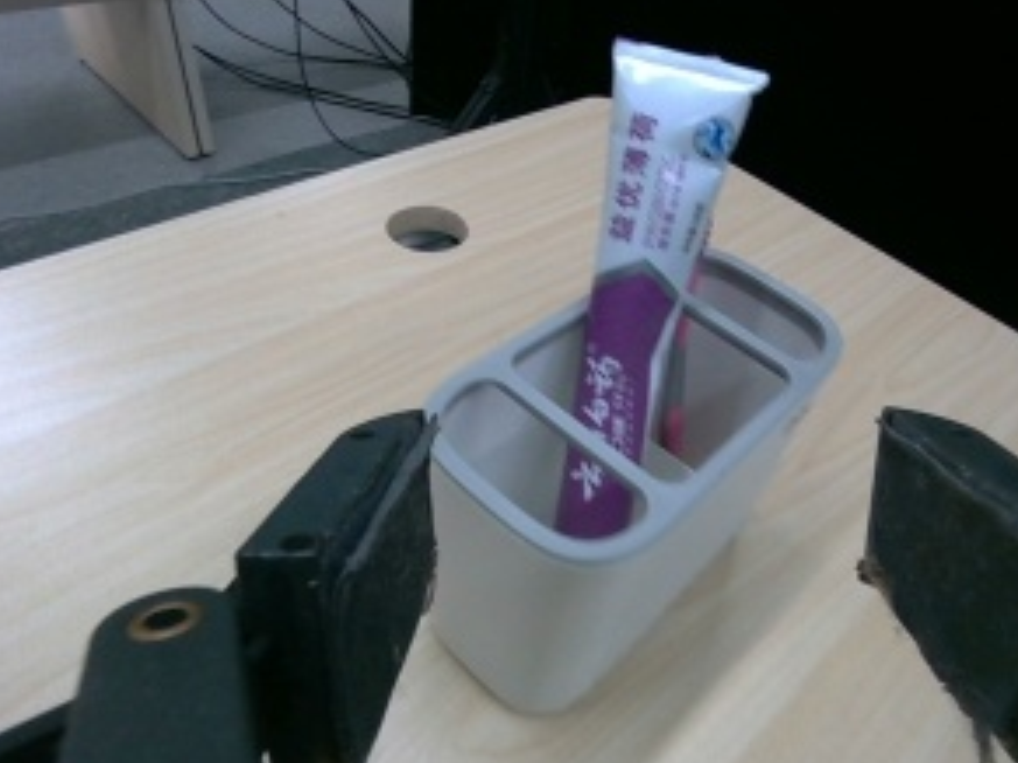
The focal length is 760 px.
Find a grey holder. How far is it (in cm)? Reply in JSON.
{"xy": [550, 600], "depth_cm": 20.7}
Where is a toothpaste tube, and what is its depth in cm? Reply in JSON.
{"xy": [683, 96], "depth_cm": 22.1}
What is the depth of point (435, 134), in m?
1.642
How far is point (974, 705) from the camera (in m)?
0.079
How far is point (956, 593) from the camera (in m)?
0.082
